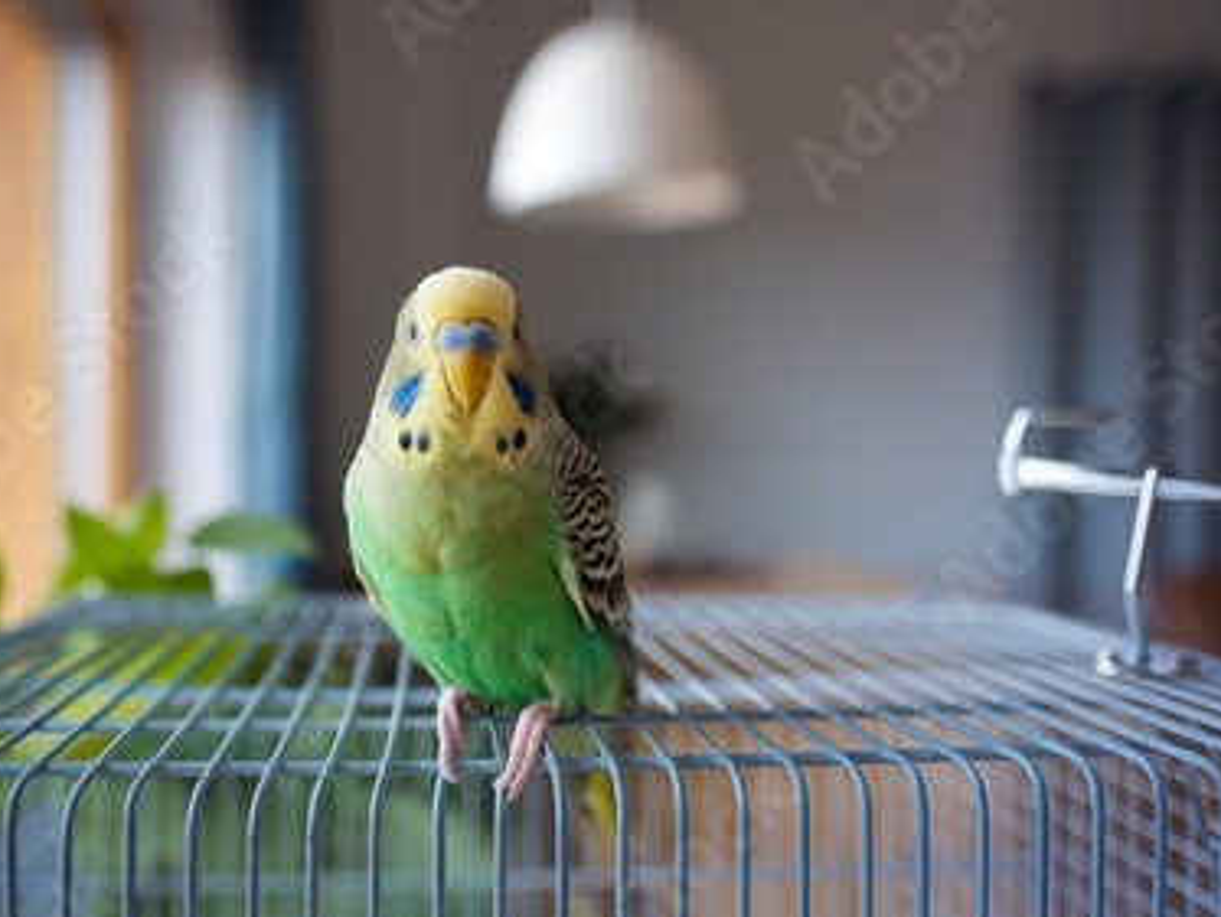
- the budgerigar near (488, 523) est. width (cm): 5.4
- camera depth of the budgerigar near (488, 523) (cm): 32.1
